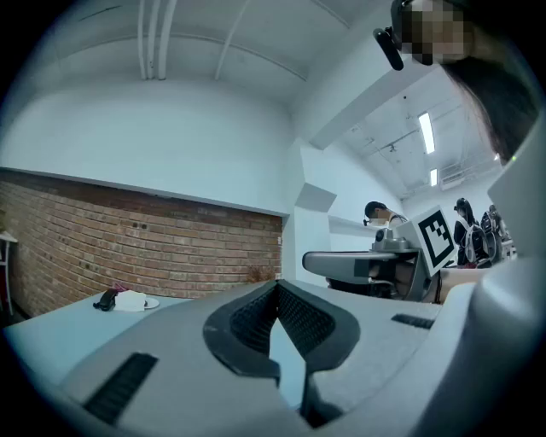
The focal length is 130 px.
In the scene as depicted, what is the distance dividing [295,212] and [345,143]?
2237 mm

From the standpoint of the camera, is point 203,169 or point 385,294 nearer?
point 385,294

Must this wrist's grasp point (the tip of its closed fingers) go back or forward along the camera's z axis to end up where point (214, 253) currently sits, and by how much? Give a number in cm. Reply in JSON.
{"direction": "forward", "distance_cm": 73.4}

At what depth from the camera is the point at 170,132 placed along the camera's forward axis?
0.732 m

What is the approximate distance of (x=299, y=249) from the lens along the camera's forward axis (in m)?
0.955

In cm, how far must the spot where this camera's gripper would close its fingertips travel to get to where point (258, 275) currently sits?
76.5

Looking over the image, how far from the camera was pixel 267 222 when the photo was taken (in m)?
1.107

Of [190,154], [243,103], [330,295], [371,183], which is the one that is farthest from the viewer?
[371,183]

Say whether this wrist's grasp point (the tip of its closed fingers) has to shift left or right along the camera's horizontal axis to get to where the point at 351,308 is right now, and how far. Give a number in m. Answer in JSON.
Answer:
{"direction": "right", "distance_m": 0.033}

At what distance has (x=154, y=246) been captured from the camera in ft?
2.161

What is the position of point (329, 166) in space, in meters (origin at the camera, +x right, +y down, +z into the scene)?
(0.562, -0.515, 1.195)

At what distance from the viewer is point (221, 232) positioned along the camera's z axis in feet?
2.969

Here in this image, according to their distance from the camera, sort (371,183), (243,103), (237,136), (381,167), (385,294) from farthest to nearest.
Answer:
(381,167), (371,183), (243,103), (237,136), (385,294)

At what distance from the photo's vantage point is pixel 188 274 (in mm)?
724

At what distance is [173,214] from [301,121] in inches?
64.48

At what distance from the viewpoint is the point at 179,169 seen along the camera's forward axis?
28.71 inches

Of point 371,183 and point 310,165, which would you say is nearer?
point 310,165

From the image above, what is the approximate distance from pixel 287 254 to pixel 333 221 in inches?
31.19

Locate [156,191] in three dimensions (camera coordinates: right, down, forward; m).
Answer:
(-0.765, -0.170, 0.659)

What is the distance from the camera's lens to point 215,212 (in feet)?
3.010

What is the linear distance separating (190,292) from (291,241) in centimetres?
82.0

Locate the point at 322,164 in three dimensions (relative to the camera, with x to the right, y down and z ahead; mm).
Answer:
(458, -512, 1139)

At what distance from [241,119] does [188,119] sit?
0.514 meters

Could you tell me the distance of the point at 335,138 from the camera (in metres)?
1.136

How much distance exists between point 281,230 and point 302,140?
88.7 cm

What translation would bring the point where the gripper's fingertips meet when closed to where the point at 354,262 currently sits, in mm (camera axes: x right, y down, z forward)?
(79, -5, 13)

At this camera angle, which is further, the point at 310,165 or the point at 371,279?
the point at 310,165
